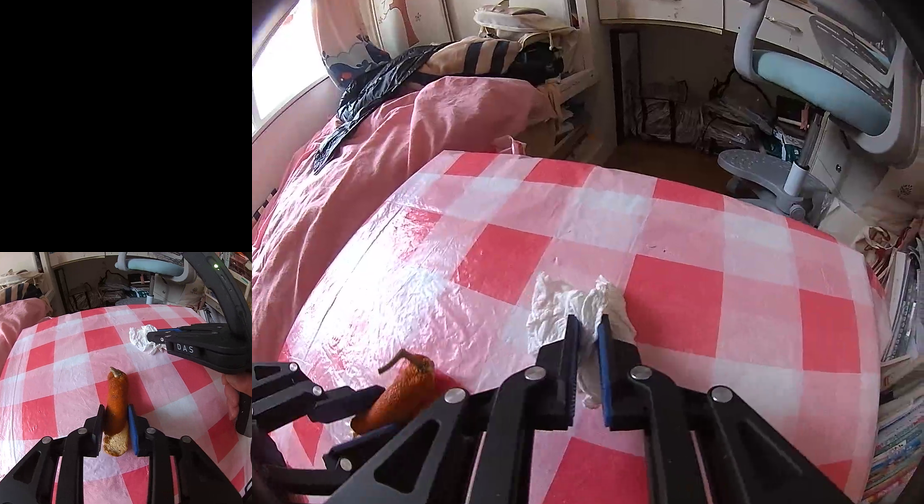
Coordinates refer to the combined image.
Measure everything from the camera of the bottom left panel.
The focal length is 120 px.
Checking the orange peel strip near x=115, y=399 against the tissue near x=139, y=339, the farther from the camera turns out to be the tissue.
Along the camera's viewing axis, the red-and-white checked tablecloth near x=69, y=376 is 0.145 m out.
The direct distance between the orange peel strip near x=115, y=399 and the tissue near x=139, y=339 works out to 0.101 m.
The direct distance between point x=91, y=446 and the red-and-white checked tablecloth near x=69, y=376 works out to 0.105 m.
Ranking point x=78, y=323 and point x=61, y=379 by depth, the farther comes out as point x=78, y=323.
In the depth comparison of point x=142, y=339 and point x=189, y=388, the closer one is point x=189, y=388.
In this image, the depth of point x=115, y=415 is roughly 0.107 m.
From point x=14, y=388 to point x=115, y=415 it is 0.165 m.
